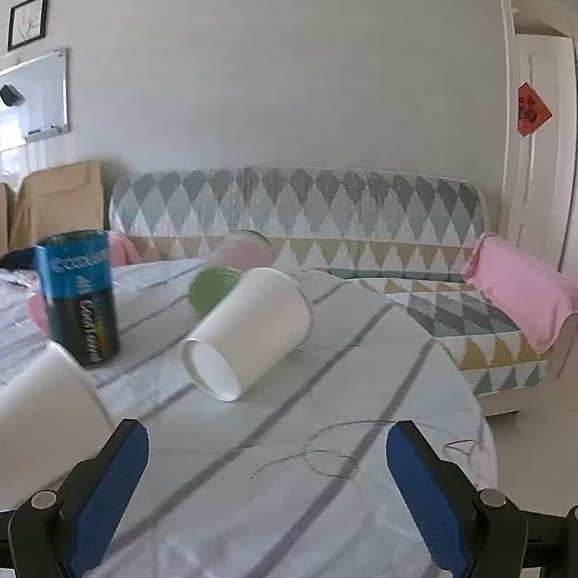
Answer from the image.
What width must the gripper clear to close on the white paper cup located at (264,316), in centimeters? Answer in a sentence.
For the white paper cup located at (264,316), the width is 5.7 centimeters.

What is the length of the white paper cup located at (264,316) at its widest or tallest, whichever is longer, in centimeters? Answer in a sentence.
The true length of the white paper cup located at (264,316), not its pixel size, is 10.3 centimeters.

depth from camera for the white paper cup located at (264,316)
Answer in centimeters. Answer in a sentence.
Looking through the camera, the white paper cup located at (264,316) is about 24.4 centimeters away.

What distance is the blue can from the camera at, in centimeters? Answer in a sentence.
From where the picture was taken, the blue can is about 24.0 centimeters away.

